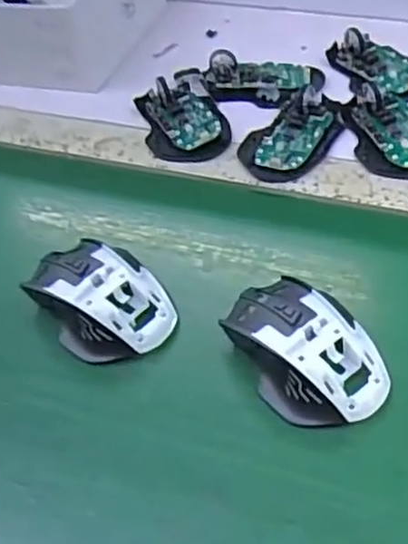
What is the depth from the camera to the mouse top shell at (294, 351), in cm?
41.0
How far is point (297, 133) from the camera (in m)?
0.564
